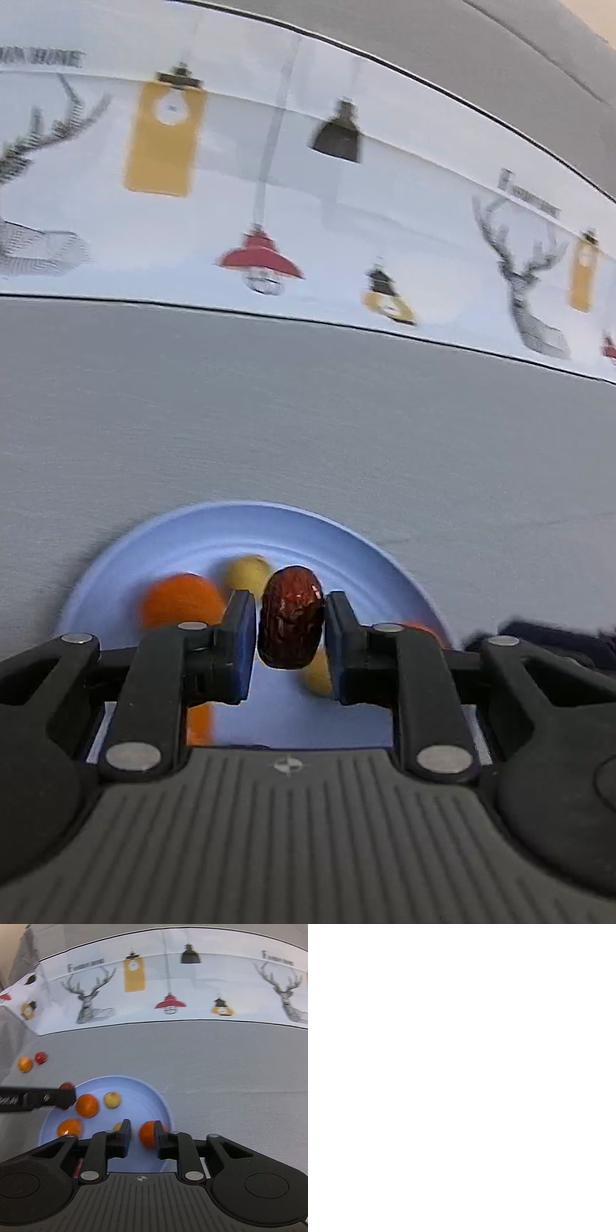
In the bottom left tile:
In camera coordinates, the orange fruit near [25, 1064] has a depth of 34.5cm.
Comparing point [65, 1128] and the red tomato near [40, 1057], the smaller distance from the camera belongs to point [65, 1128].
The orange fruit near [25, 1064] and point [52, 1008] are 27.5cm apart.
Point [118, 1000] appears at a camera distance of 47.0cm.
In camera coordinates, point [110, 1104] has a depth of 25.7cm.
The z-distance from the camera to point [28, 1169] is 4.9cm.
